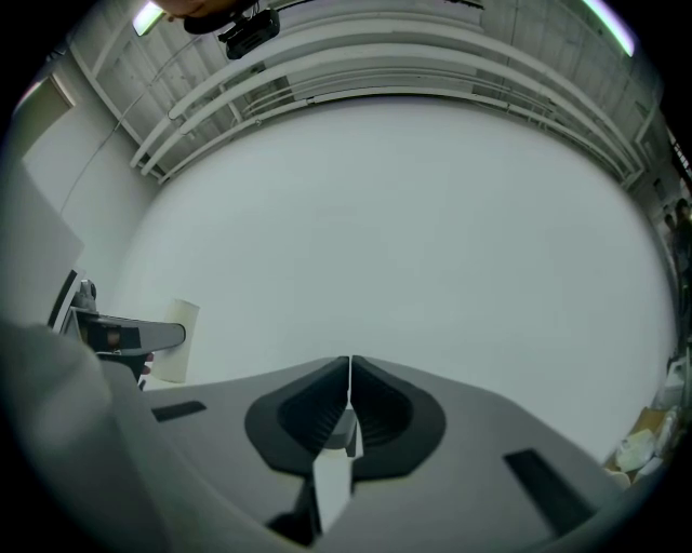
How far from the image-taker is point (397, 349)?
222 mm

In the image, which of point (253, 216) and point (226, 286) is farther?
point (253, 216)

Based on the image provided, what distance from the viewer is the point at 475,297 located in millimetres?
223

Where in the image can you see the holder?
(173, 364)

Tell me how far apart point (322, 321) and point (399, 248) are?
7.08 inches

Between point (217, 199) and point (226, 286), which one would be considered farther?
point (217, 199)

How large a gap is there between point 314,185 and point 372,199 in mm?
169

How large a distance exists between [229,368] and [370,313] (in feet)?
0.963

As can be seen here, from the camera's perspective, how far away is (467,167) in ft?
1.085

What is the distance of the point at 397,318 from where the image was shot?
23.8 centimetres

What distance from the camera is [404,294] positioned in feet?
0.814

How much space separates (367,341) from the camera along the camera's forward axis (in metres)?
0.234

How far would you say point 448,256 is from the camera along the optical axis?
25.5 cm

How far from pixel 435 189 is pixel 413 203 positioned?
0.241 ft

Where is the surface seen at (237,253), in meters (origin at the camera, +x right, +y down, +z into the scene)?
(-0.270, -0.056, 0.353)

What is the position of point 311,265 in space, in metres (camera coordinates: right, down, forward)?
(-0.067, -0.021, 0.299)

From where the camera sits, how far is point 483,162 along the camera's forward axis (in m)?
0.334

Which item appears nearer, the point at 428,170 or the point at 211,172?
the point at 428,170
